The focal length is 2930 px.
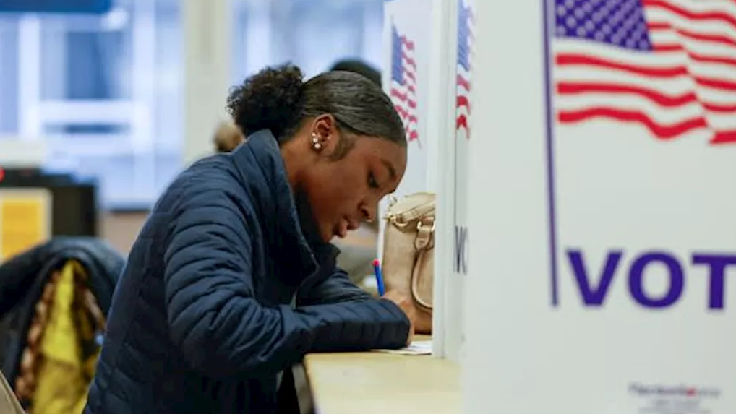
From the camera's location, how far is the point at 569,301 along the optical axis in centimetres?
304

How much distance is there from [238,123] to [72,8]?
10629mm

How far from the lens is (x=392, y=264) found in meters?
5.31

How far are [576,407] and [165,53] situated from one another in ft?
40.9

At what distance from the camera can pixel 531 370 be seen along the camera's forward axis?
3050 mm

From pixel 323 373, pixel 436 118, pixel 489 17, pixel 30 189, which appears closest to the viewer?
pixel 489 17

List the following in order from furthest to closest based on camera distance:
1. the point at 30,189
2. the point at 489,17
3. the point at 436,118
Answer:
the point at 30,189, the point at 436,118, the point at 489,17

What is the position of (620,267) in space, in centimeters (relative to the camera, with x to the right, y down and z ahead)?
(26, 6, 304)

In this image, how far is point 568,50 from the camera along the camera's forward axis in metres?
3.05

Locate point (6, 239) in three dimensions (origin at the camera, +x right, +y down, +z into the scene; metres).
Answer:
(-1.65, 0.15, 13.30)

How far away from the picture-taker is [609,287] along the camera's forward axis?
305 cm

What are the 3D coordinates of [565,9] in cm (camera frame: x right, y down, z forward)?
(21, -21, 304)

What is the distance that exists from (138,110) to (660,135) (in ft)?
40.8

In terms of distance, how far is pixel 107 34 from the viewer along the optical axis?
15.5 m

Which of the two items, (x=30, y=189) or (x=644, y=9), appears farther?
(x=30, y=189)

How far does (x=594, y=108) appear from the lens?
3051 millimetres

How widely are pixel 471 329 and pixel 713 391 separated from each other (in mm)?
271

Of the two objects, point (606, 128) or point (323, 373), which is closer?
point (606, 128)

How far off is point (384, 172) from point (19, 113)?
11.1 meters

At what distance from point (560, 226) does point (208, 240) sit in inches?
35.8

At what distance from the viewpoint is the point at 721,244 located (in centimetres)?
308

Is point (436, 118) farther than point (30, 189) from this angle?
No

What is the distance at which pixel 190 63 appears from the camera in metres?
15.0
